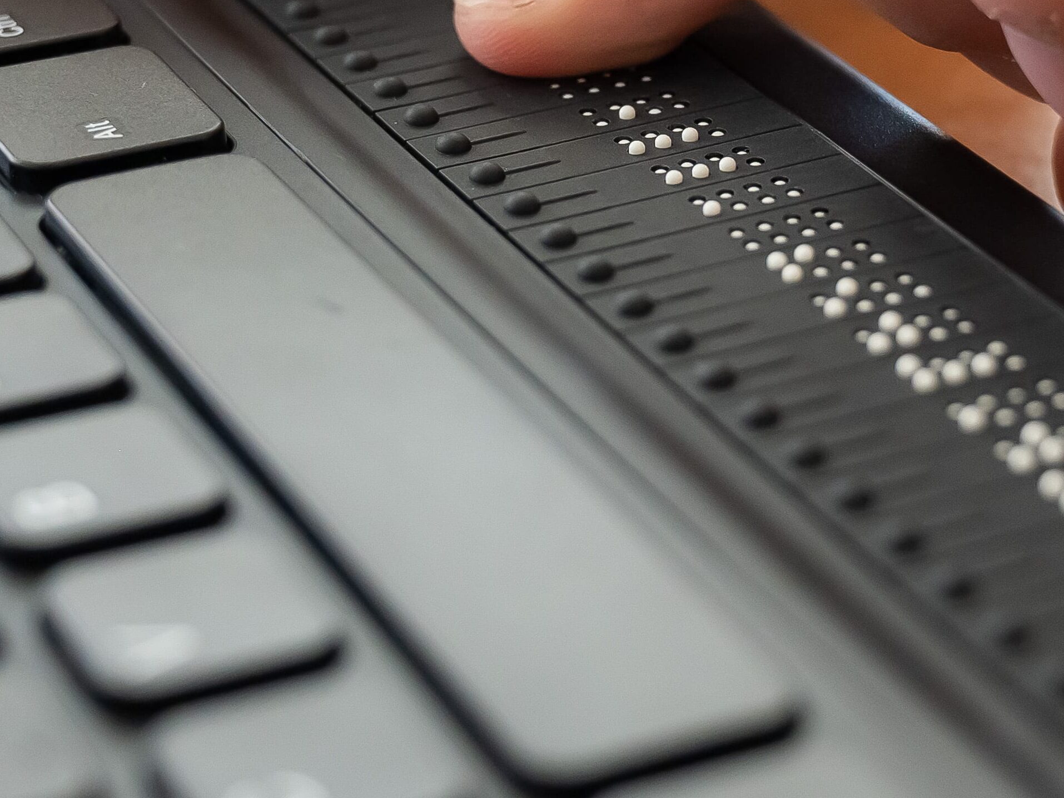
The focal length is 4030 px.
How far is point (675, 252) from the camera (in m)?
0.331
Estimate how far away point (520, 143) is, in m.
0.348
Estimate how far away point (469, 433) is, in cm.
30.8
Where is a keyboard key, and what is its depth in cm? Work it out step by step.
Position in the image: (426, 480)
Endpoints: (116, 175), (707, 750)
Apparent size = √((707 - 116)² + (750 - 175)²) = 825 px
Real size ≈ 6.2 cm
Distance = focal length × real size / apparent size = 4030 × 6.2 / 825 = 30.3 cm
